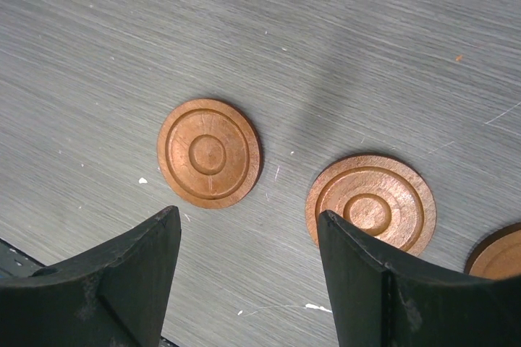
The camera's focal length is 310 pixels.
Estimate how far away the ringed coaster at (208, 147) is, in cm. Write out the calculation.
Actual size ~ 10.7 cm
Opposite edges: (209, 99), (209, 207)
Size in pixels = 207 - 99 = 108 px
Distance from the camera = focal length * actual size / size in pixels = 310 * 10.7 / 108 = 30.7 cm
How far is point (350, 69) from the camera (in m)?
0.26
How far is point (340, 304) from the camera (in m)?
0.11
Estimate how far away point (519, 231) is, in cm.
24.4
